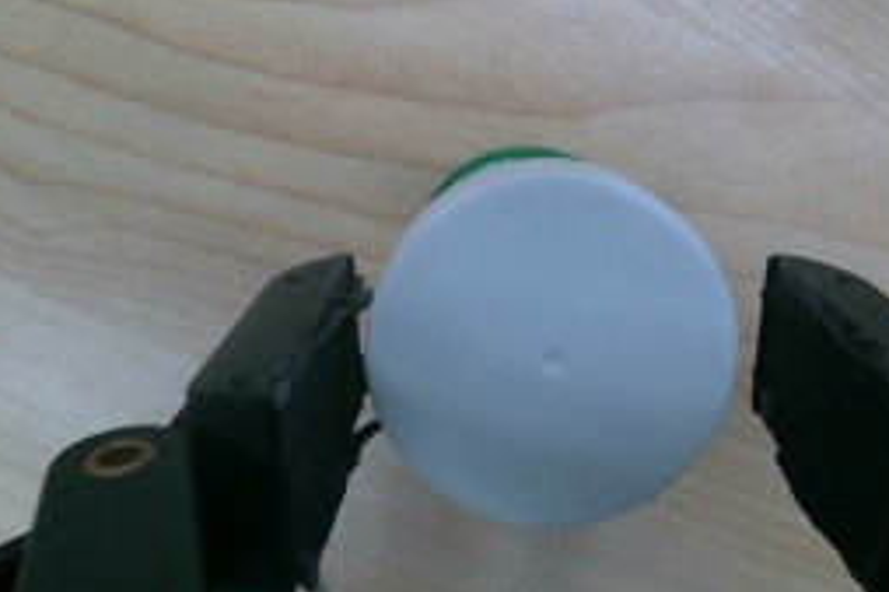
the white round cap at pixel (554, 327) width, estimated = 3.9 centimetres.
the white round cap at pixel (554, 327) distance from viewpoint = 8.0 centimetres.
